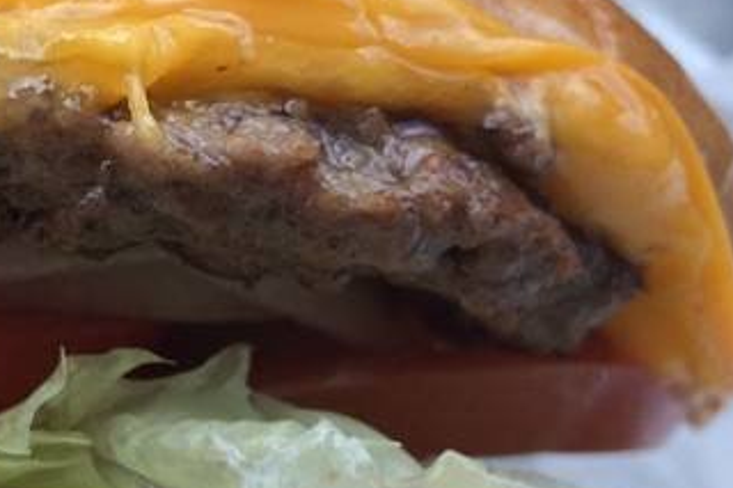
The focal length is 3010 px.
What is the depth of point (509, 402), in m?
0.241
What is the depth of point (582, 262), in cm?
21.7
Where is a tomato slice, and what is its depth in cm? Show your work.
Pixel: (477, 397)
Edges: (253, 374), (683, 415)
Size in pixels = sqrt((683 - 253)^2 + (415 - 374)^2) = 432 px
True size: about 3.4 cm
Depth = focal length * true size / size in pixels = 3010 * 3.4 / 432 = 23.7 cm
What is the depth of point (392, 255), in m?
0.206
